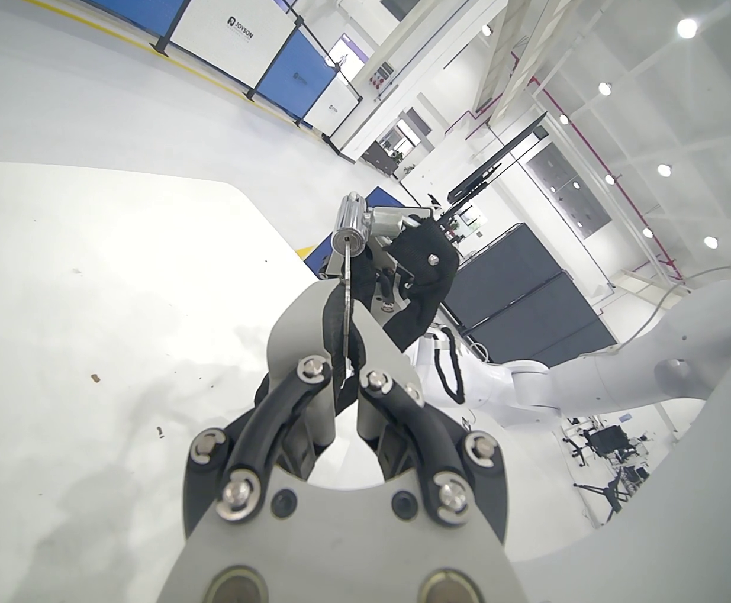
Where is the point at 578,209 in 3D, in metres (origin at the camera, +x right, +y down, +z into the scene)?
(4.168, -1.793, 5.628)

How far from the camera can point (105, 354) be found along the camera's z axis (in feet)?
0.862

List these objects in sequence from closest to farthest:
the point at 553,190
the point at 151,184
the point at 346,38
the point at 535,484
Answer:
1. the point at 151,184
2. the point at 535,484
3. the point at 346,38
4. the point at 553,190

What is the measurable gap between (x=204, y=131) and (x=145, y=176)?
7.419ft

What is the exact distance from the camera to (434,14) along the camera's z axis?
4.173 m

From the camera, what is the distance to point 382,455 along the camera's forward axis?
8.9 cm

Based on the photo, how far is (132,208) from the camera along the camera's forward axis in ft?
1.336

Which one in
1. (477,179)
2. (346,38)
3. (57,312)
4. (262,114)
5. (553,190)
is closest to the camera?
(57,312)

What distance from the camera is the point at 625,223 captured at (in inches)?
212.00

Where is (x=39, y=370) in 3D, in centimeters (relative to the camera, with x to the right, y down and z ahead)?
(-28.8, 6.1, 21.2)

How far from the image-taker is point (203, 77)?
2874mm

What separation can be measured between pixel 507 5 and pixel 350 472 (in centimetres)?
608.1

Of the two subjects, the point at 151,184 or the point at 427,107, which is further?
the point at 427,107

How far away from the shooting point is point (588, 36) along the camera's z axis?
3.622 meters

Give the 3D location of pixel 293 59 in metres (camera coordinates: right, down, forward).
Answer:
(-0.955, -3.239, 3.617)

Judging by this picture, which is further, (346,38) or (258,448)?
(346,38)

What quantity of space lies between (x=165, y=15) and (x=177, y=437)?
141.54 inches

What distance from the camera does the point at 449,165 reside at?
20.324ft

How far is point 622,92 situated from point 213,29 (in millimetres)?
5245

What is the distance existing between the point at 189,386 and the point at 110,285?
0.511 ft

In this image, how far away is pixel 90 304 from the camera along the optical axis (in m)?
0.280

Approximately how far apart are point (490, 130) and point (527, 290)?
4.143 m

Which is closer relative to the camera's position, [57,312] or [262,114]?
[57,312]
